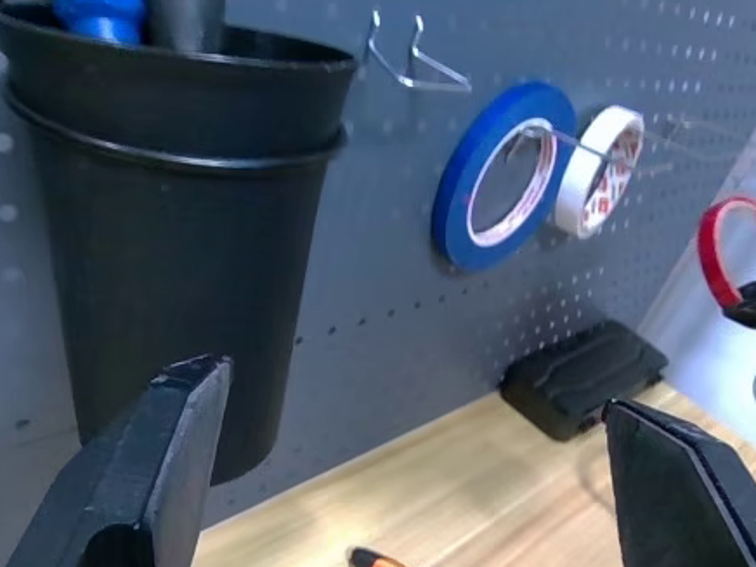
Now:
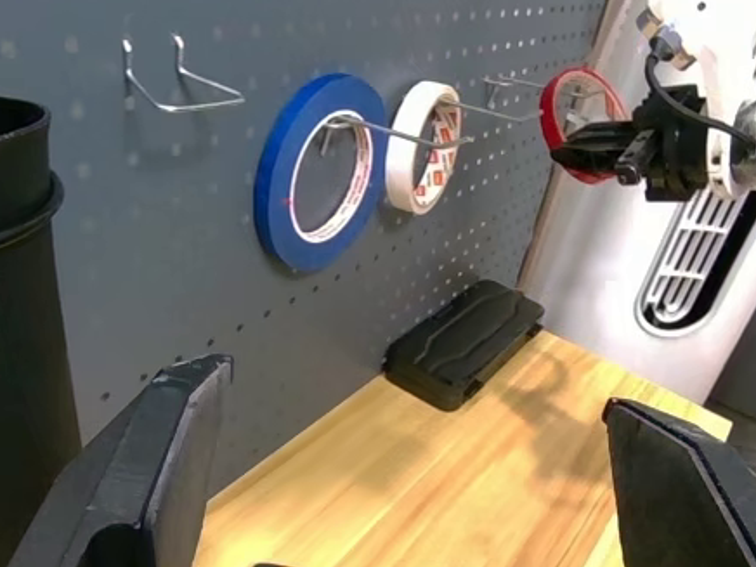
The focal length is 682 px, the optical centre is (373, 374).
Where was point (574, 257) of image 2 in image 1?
[698, 316]
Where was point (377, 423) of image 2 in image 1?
[487, 438]
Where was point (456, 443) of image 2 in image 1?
[563, 474]
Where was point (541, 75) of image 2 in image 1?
[719, 124]
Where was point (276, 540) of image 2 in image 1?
[376, 529]
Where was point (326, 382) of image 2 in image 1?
[449, 386]
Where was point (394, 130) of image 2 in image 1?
[586, 147]
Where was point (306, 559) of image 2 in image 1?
[403, 554]
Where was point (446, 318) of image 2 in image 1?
[570, 348]
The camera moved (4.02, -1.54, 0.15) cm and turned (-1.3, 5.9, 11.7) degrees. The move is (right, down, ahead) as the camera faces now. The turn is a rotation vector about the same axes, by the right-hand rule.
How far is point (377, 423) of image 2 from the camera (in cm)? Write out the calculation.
Same point in image 1: (487, 438)
Lens distortion: small
Corrected for the turn = (487, 438) rotated by (1.3, -5.9, -11.7) degrees = (425, 405)
Shift in x = 425 - 377 = 48 px
Pixels from centre = 425 - 373 = 52 px
Depth = (focal length · move right - pixels from centre · move ahead) / shift = (682 · 4.02 - 52 · 0.15) / 48 = (2741.64 - 7.8) / 48 = 2733.84 / 48 = 57.0 cm
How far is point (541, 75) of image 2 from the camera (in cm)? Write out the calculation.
Same point in image 1: (719, 124)
Lens distortion: too large to triangulate
Estimated depth ≈ 64.9 cm
